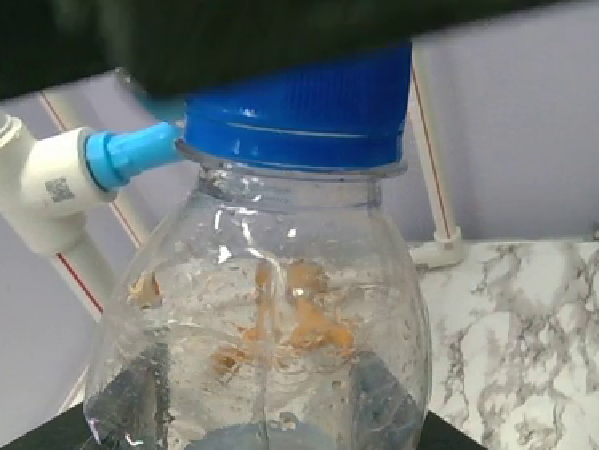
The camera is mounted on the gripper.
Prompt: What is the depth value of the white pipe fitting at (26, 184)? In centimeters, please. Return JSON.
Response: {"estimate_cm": 29.3}

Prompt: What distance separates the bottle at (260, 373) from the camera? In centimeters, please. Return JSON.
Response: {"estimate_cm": 7.9}

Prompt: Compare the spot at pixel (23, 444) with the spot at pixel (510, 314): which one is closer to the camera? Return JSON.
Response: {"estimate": "spot at pixel (23, 444)"}

